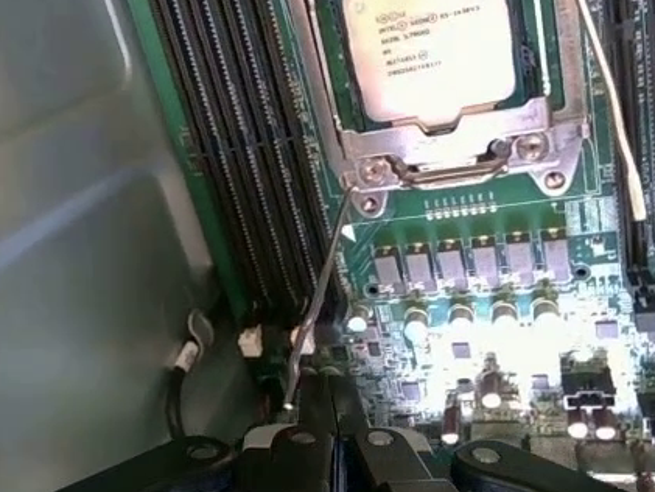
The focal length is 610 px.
Query: distance camera the green board @ (515,293)
Tell me briefly.
Result: 20.5cm.
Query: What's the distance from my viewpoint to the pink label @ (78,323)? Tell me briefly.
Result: I can't spot any pink label.
